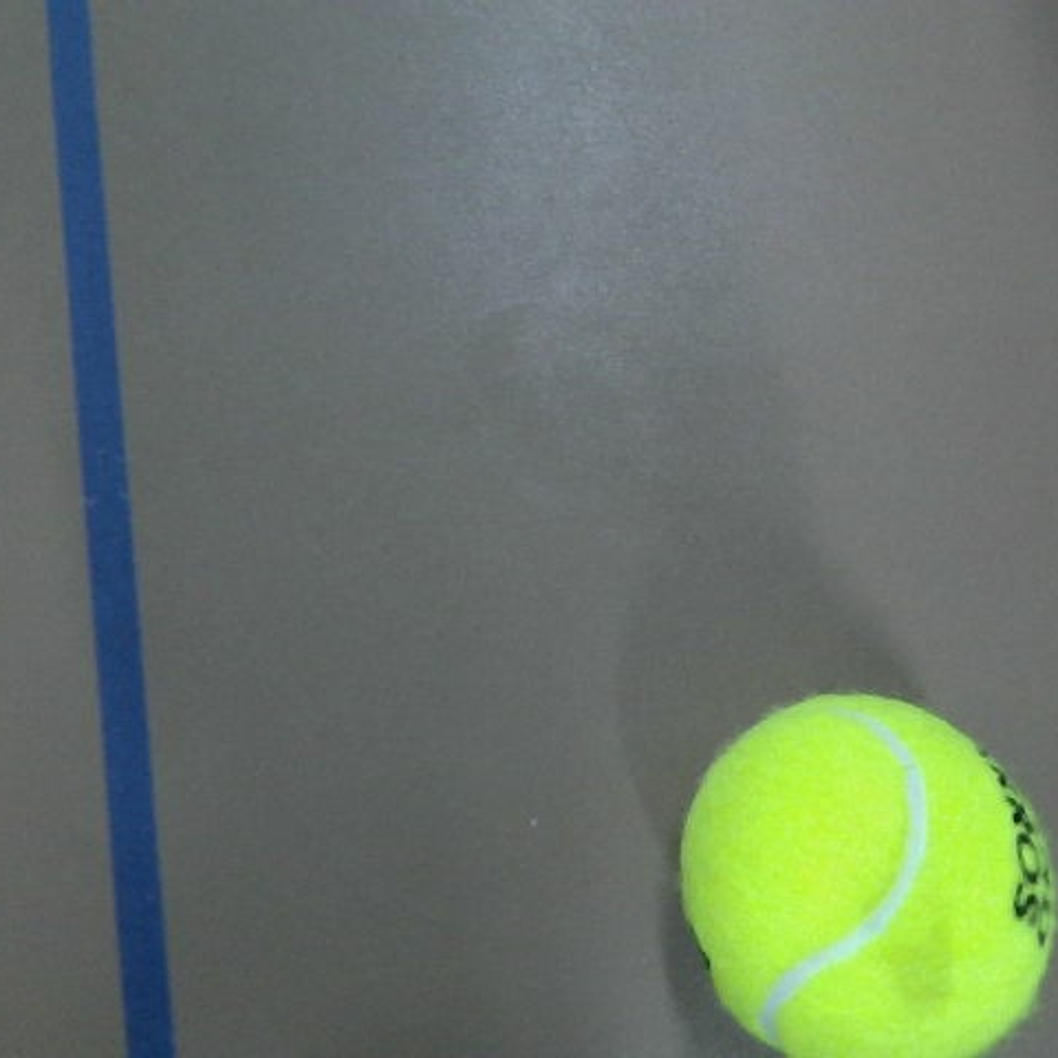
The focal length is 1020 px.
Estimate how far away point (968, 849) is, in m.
0.17
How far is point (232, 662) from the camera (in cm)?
22.3
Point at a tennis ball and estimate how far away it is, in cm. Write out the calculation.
Pixel: (869, 876)
Opposite edges: (682, 876), (1052, 876)
Apparent size = 1052 - 682 = 370 px
Actual size ≈ 6.4 cm
Distance = focal length × actual size / apparent size = 1020 × 6.4 / 370 = 17.6 cm
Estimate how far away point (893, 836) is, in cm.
16.7
